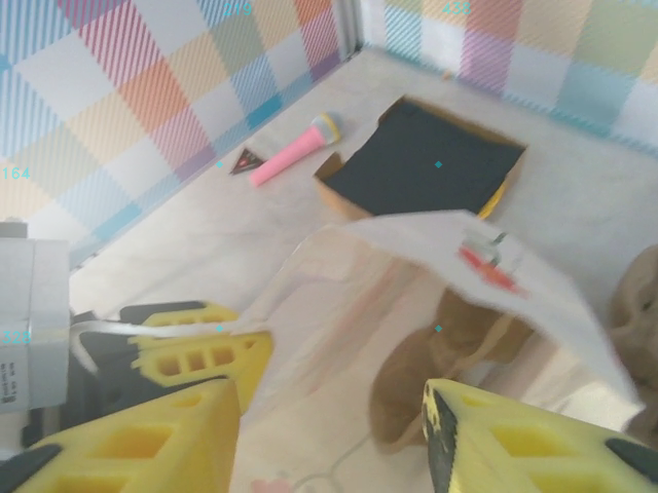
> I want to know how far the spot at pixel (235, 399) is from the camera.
3.7 inches.
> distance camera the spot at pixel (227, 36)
26.3 inches.
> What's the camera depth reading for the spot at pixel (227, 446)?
3.4 inches.
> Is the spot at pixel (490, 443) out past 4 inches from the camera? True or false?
False.
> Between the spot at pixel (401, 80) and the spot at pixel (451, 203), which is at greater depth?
The spot at pixel (401, 80).
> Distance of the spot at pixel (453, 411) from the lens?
2.9 inches.
